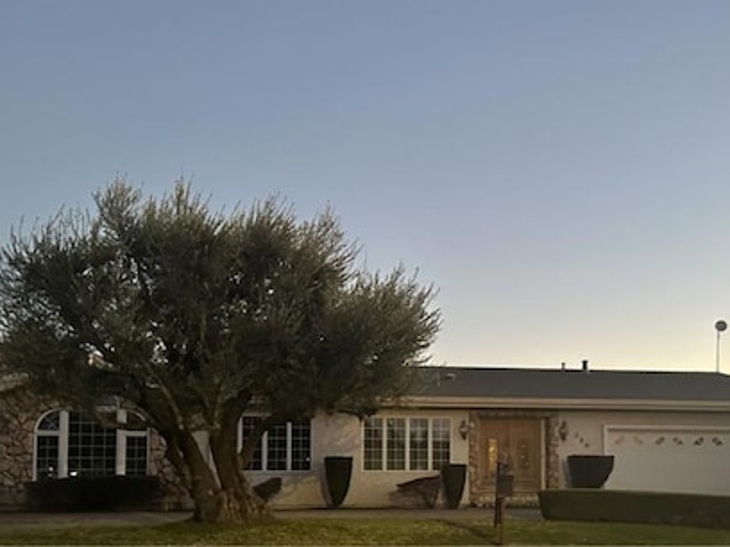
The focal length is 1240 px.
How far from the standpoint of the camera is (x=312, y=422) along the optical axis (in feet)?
88.8

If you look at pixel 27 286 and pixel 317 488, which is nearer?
pixel 27 286

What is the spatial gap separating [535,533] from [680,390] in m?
10.5

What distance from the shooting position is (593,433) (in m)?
28.0

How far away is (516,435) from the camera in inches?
1097

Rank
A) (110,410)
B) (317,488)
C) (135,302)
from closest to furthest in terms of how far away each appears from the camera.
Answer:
(135,302) → (110,410) → (317,488)

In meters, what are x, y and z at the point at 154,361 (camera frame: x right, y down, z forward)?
(-3.18, 1.34, 19.04)

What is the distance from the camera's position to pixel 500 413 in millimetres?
27620

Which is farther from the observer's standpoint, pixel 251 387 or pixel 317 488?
pixel 317 488

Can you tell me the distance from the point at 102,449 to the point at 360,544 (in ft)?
31.1

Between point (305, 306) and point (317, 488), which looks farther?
point (317, 488)

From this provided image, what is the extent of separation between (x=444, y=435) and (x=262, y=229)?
960 centimetres

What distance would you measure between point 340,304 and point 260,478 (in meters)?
8.31

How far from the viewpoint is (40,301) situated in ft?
62.3

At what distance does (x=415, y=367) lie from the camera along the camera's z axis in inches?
806

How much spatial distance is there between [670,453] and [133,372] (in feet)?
46.7

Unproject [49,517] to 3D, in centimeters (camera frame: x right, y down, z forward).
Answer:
(-590, 457, 2360)

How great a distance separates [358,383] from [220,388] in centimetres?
215

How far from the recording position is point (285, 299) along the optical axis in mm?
19208

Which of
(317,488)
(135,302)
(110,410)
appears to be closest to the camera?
(135,302)

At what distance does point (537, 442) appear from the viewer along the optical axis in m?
27.8

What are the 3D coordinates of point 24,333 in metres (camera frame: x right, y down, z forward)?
(-5.07, 0.89, 18.80)

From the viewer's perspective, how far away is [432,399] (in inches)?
1056
